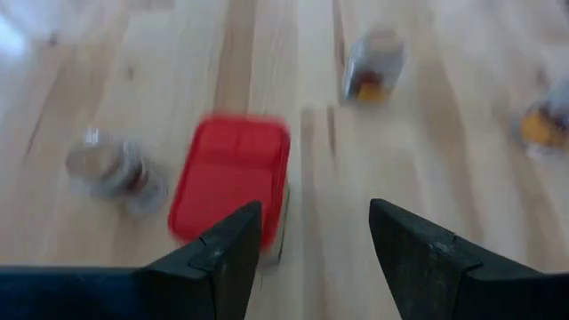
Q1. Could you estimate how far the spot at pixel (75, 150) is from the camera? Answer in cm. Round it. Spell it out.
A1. Seventeen centimetres

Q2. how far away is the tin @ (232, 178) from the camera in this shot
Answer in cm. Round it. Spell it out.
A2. Thirteen centimetres

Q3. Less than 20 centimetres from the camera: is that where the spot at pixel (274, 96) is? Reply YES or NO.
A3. NO

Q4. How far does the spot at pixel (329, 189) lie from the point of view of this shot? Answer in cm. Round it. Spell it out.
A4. Twenty-one centimetres

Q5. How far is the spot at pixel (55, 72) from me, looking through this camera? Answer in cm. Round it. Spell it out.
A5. Twenty-seven centimetres

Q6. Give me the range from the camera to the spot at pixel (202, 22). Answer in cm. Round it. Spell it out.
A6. Twenty-nine centimetres

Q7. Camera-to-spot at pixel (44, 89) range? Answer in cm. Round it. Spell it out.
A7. Twenty-six centimetres

